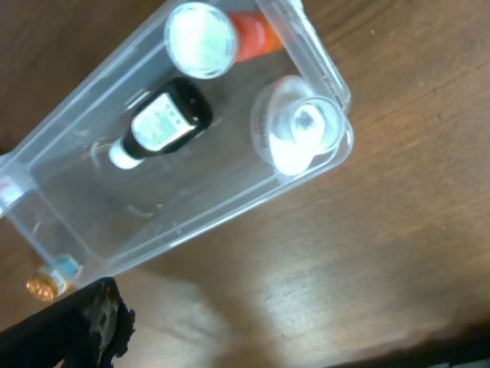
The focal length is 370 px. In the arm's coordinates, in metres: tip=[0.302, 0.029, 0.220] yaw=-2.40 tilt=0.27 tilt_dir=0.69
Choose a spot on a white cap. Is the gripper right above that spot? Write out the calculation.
White cap: at (123, 161)
Where the gripper would land: (372, 98)
Error right in the image ~ -0.233 m
Error up in the image ~ -0.070 m
Image right, in the arm's axes = (cos(yaw), sin(yaw)) = (cos(-2.40), sin(-2.40)) = (-0.737, -0.675)
Image up, in the arm's axes = (-sin(yaw), cos(yaw)) = (0.675, -0.737)
Move = error right * image right + error up * image up = -0.233 * (-0.737, -0.675) + (-0.070) * (0.675, -0.737) = (0.124, 0.209) m
Goal = tip + move = (0.302, 0.029) + (0.124, 0.209) = (0.426, 0.238) m
Length of the move = sqrt(0.124**2 + 0.209**2) = 0.243 m
Lined up (within 0.02 m)? 0.243 >= 0.02, so no
